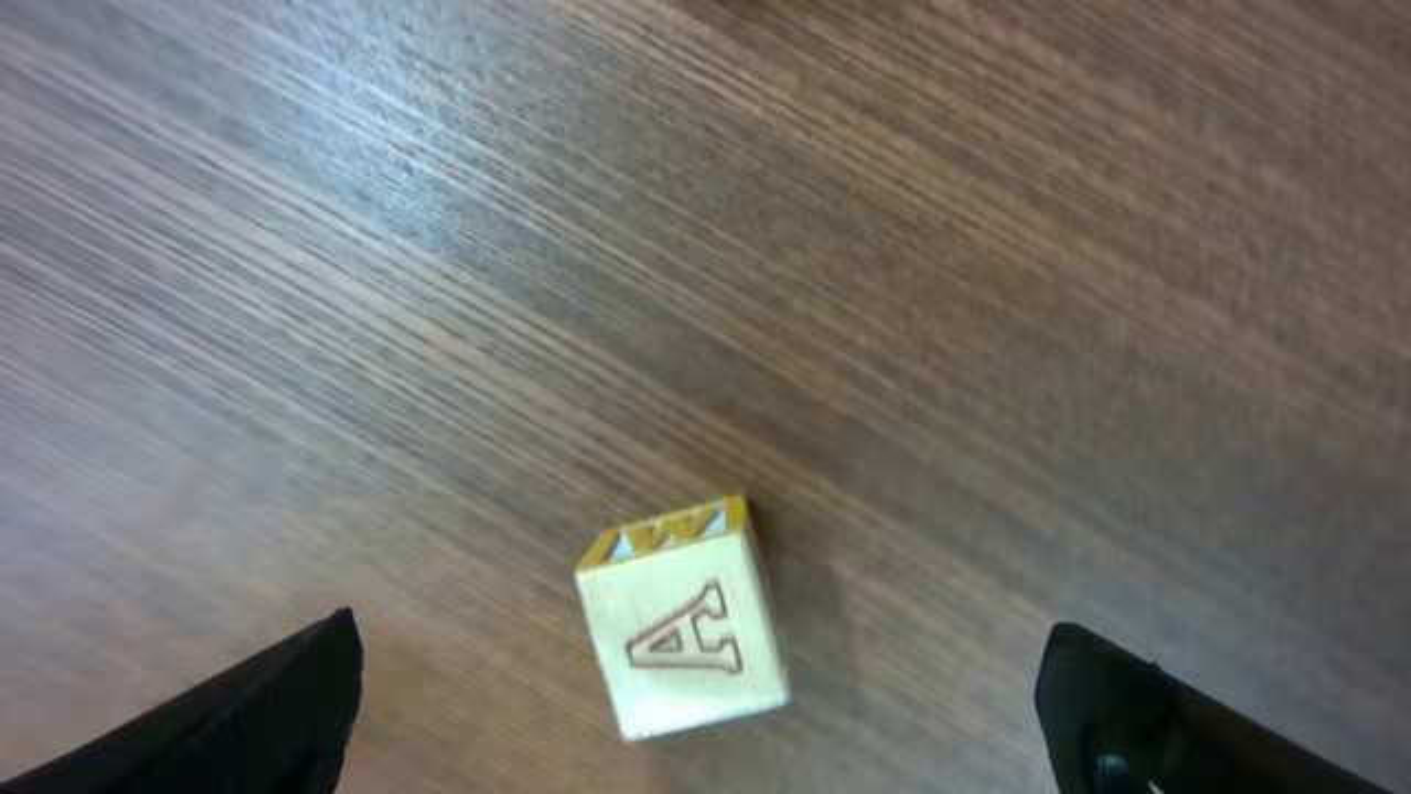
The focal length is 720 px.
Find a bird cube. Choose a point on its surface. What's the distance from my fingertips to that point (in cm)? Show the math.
Where the fingertips would meet: at (697, 657), depth: about 9.5 cm
Bird cube: at (673, 594), depth: about 12.3 cm
Forward = object depth - fingertip depth = 12.3 - 9.5 = 2.8 cm
Right of the fingertips: about -0.4 cm
Down from the fingertips: about -0.1 cm
Straight-line distance = sqrt(forward^2 + right^2 + down^2) = sqrt(2.8^2 + (-0.4)^2 + (-0.1)^2) = 2.8 cm
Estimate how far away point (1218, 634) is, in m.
0.140
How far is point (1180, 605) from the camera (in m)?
0.140
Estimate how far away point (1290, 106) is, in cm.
13.2
